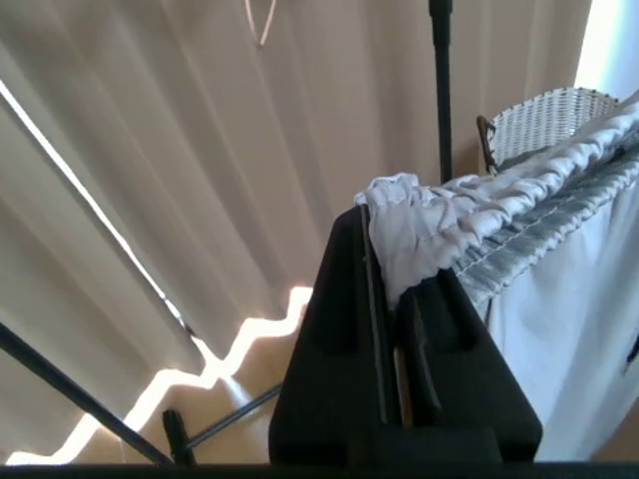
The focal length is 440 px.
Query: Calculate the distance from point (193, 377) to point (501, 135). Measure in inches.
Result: 38.0 inches
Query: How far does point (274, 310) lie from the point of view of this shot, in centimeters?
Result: 118.4 centimeters
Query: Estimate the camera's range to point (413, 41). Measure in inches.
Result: 36.3 inches
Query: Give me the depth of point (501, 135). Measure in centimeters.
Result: 93.3 centimeters
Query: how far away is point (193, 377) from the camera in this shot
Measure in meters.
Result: 1.155 meters
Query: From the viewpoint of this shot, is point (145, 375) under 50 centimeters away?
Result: No
